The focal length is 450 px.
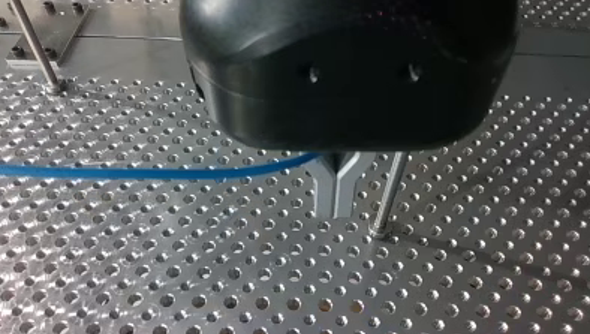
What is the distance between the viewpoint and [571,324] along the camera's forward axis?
284mm

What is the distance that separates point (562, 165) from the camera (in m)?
0.372

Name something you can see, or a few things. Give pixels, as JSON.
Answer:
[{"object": "thin blue cable", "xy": [128, 174]}]

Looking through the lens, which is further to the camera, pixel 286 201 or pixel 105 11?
pixel 105 11

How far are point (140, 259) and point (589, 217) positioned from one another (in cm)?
32.8

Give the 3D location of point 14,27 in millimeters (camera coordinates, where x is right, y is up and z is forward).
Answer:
(-289, 143, 474)

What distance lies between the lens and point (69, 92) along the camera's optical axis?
1.350 ft

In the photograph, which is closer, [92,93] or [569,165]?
[569,165]

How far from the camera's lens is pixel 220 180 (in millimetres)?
353

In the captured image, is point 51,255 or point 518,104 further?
point 518,104

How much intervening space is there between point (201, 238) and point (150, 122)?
12.9 cm

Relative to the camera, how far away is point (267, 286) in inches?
11.60

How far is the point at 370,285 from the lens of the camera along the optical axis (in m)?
0.298

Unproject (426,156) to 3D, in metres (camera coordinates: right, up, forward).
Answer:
(0.108, 0.009, 0.374)

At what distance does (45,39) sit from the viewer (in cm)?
45.6

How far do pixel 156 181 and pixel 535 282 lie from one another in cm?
27.9

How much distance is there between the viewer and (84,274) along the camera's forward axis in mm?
297

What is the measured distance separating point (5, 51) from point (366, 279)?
407mm
